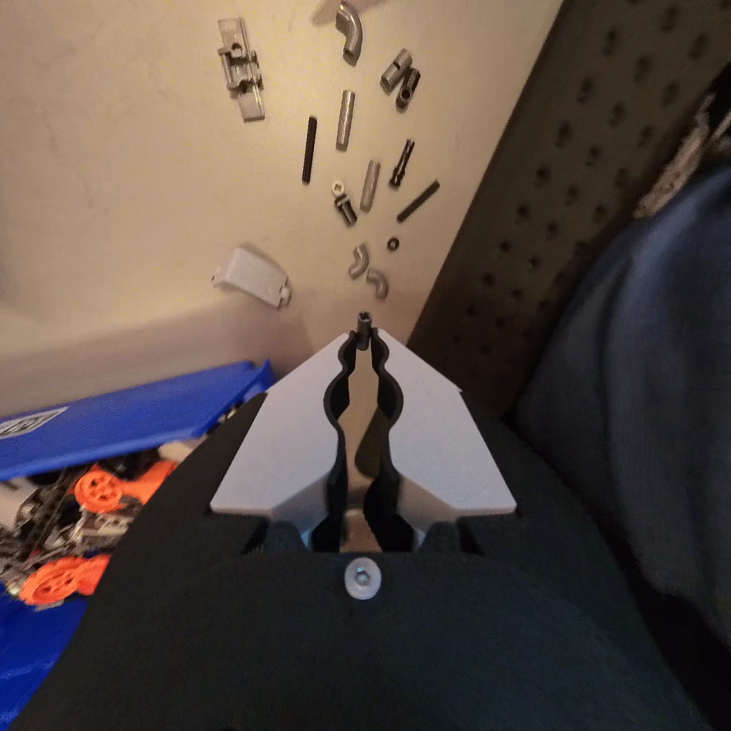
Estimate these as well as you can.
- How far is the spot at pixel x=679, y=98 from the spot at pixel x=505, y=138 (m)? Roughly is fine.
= 0.10
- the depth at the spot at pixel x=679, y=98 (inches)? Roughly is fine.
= 7
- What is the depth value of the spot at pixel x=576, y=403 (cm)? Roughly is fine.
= 17
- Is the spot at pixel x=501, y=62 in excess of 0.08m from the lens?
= Yes.
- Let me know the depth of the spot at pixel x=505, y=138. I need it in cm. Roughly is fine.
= 18
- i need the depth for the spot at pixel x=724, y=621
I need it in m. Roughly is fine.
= 0.11
